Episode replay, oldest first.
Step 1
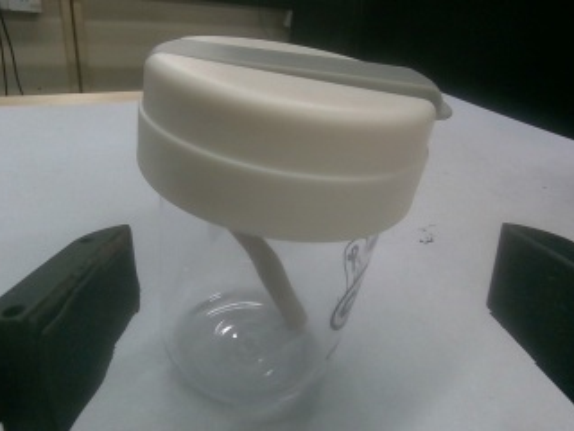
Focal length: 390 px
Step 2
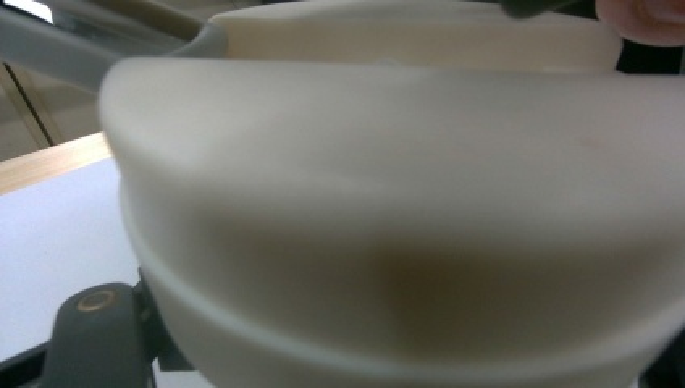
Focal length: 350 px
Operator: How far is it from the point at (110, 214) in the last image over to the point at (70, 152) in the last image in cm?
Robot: Approximately 15.4 cm.
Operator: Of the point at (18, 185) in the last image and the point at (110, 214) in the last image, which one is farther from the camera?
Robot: I'd go with the point at (18, 185) in the last image.
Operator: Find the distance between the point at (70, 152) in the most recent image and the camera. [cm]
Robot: I'd estimate 30.1 cm.
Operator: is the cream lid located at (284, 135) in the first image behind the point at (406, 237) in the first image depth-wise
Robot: no
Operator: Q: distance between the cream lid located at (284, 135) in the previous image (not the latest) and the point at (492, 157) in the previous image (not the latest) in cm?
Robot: I get 43.2 cm.
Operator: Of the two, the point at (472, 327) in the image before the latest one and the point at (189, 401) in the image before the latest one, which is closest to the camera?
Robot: The point at (189, 401) in the image before the latest one is nearer.
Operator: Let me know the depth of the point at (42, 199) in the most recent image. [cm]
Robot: About 20.9 cm.
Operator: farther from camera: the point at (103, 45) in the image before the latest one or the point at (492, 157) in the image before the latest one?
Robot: The farther one is the point at (103, 45) in the image before the latest one.
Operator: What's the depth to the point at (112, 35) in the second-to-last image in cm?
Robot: Somewhere near 134.3 cm.
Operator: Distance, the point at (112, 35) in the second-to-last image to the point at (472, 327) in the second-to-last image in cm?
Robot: 151.0 cm
